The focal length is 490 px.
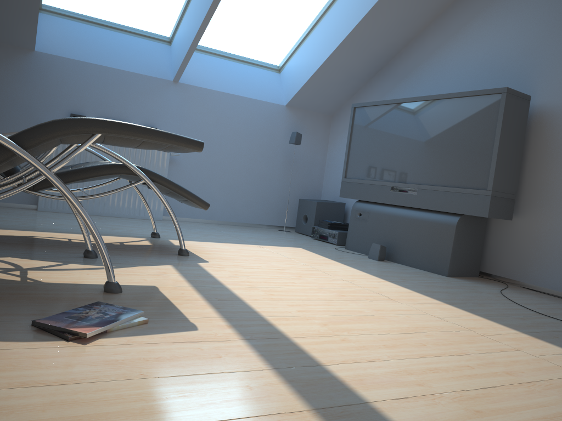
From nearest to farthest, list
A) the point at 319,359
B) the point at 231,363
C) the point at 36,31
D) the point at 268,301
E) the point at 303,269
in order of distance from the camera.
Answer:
the point at 231,363, the point at 319,359, the point at 268,301, the point at 303,269, the point at 36,31

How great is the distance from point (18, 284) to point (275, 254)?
6.75 feet

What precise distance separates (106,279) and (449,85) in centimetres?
361

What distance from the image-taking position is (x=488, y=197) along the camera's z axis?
355 cm

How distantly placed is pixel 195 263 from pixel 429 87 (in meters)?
3.07

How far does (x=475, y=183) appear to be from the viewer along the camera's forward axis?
12.0ft

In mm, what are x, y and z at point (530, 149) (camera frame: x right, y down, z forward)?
(1921, -466, 3740)

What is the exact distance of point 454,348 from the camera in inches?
72.8

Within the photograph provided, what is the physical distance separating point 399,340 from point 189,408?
1008 mm

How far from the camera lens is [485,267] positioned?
400 cm

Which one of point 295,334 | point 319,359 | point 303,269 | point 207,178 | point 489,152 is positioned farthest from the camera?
point 207,178

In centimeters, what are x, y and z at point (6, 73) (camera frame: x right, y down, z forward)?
(-254, -127, 451)

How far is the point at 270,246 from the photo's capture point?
422 centimetres

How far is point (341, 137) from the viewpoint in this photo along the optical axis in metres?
5.98

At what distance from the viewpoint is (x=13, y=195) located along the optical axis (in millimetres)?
4639

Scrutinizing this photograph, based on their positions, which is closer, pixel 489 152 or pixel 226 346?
pixel 226 346

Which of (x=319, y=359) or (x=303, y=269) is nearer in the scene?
(x=319, y=359)

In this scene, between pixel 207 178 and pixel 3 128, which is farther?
pixel 207 178

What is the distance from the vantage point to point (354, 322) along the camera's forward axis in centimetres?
206

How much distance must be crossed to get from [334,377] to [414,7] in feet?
13.6

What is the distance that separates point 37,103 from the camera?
183 inches

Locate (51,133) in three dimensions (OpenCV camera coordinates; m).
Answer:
(-0.90, -0.30, 1.90)

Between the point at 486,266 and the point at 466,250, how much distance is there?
31cm
